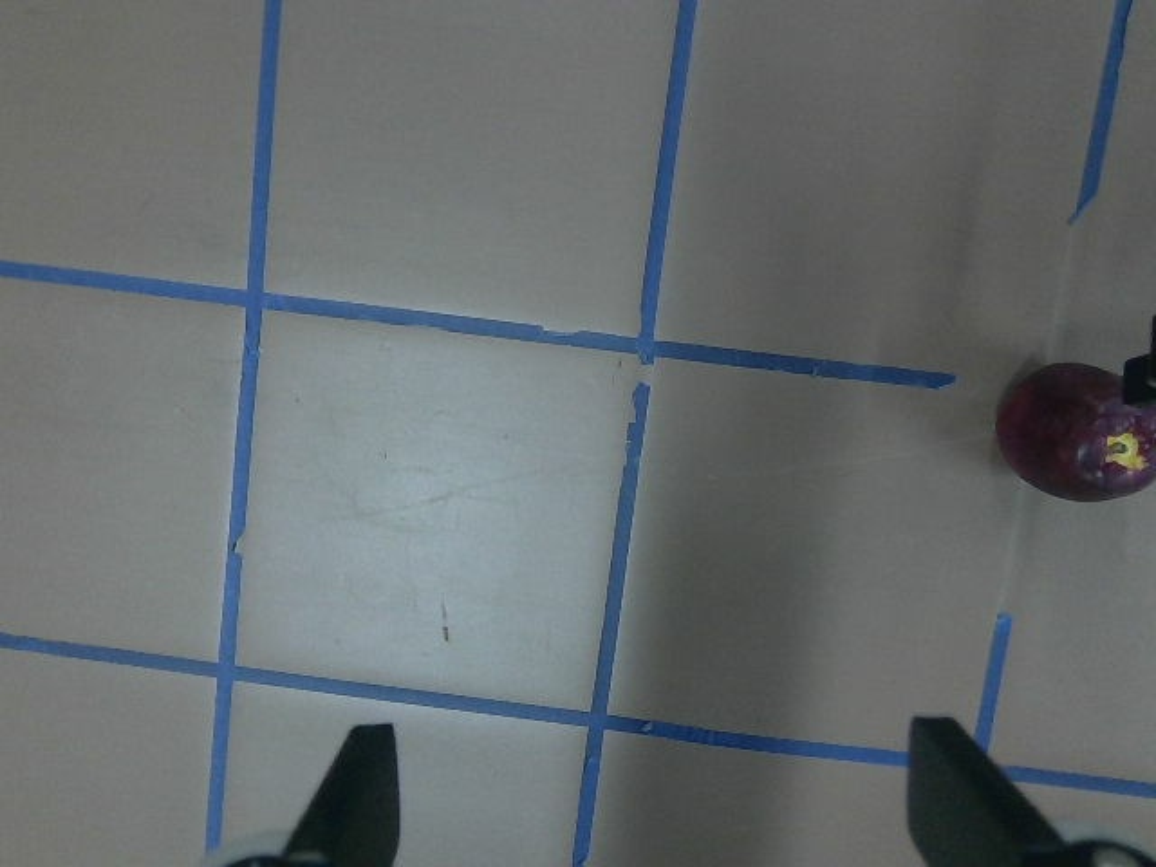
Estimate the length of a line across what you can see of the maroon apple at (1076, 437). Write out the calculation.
Actual size ≈ 7.3 cm
Opposite edges: (1076, 363), (1076, 499)
Apparent size = 499 − 363 = 136 px
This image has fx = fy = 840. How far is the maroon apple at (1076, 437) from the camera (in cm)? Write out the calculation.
Depth = focal length × actual size ÷ apparent size = 840 × 7.3 ÷ 136 = 45.1 cm
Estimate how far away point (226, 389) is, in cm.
51.3
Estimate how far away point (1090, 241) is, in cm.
48.5
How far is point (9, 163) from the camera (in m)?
0.499
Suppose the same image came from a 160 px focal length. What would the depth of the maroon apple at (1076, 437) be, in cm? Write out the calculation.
Depth = focal length × actual size ÷ apparent size = 160 × 7.3 ÷ 136 = 8.6 cm
